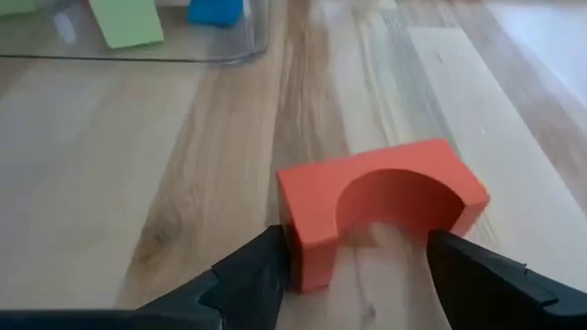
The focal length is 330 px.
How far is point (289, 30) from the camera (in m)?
0.230
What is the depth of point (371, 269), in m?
0.116
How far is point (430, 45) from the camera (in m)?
0.231
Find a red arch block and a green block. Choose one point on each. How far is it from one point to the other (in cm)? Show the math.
Red arch block: at (406, 186), depth: about 11.1 cm
Green block: at (128, 18), depth: about 18.3 cm
Gap in the image plane: about 16.7 cm
Depth gap = 18.3 - 11.1 = 7.2 cm
Distance = sqrt(gap in the image plane^2 + depth gap^2) = sqrt(16.7^2 + 7.2^2) = 18.2 cm
